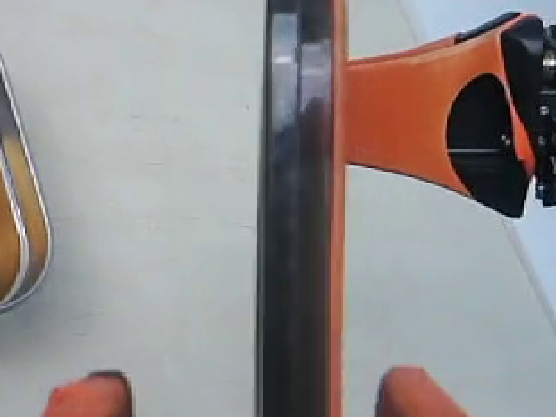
Measured from the camera, the point at 385,269 is 0.665 m away.
Between the point at 290,194 and the point at 530,34, the one more in the foreground is the point at 290,194.
Looking through the camera, the point at 213,297 is about 0.508 m away.
As the crow flies, the point at 213,297 to the point at 254,67 is 0.224 m.
From where the picture was taken, the point at 254,67 is about 0.664 m away.
The camera sees the point at 29,392 at a depth of 0.388 m.
